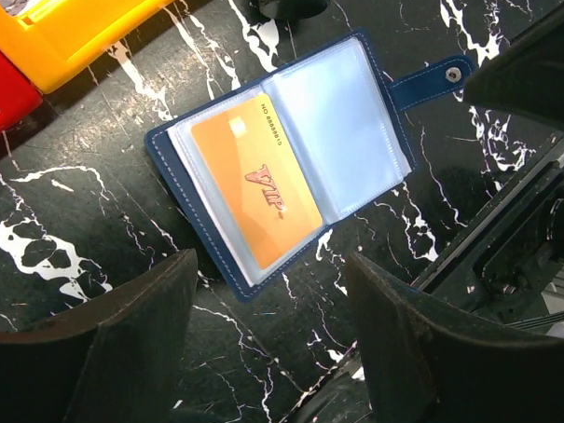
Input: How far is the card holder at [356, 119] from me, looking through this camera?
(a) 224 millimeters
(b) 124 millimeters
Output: a
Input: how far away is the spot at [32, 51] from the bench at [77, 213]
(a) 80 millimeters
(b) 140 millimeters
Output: a
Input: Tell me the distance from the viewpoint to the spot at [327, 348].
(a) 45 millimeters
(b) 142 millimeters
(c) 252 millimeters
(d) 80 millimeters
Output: c
